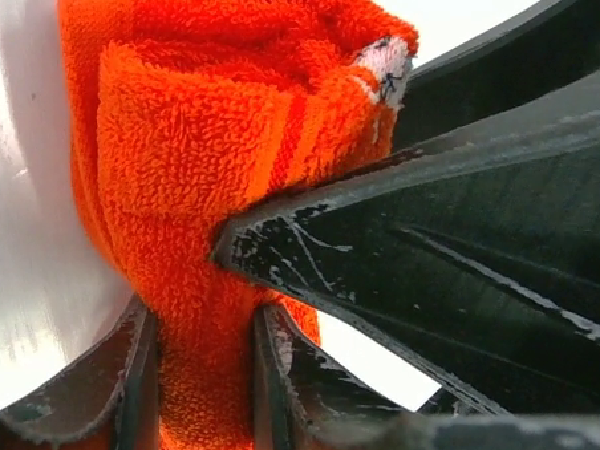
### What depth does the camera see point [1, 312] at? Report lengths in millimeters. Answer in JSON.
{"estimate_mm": 120}

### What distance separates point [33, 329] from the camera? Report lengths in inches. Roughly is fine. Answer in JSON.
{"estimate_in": 5}

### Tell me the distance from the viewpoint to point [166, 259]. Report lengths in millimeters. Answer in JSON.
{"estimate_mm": 114}

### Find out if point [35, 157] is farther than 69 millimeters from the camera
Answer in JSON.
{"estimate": true}

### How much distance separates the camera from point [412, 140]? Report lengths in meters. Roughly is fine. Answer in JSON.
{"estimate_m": 0.14}

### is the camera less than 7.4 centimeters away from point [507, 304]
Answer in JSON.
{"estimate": false}

